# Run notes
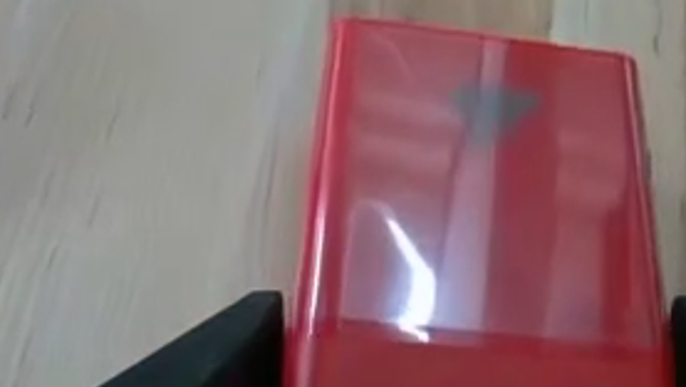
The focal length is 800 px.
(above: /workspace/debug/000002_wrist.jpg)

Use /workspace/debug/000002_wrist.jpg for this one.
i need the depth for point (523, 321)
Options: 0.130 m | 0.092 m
0.092 m
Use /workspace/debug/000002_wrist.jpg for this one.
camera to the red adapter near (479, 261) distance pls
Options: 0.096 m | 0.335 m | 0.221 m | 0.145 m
0.096 m
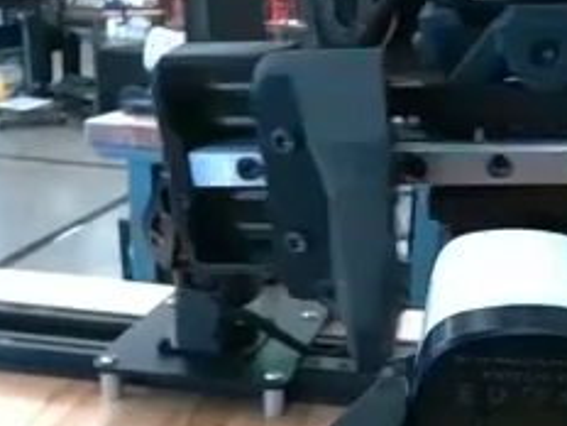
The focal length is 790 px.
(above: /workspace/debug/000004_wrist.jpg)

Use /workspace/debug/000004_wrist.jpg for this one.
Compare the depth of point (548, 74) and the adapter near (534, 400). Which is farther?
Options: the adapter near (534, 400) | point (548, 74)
point (548, 74)
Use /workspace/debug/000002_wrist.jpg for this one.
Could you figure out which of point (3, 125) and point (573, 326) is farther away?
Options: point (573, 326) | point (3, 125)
point (3, 125)
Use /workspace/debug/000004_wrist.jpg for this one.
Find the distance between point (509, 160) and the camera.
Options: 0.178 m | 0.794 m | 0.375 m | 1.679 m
0.178 m
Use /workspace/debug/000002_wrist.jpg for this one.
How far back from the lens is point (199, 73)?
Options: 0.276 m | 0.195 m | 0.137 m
0.137 m
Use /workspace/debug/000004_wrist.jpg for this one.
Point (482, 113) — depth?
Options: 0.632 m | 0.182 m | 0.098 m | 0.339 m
0.182 m
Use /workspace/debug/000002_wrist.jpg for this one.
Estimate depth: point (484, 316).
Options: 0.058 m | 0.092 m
0.092 m
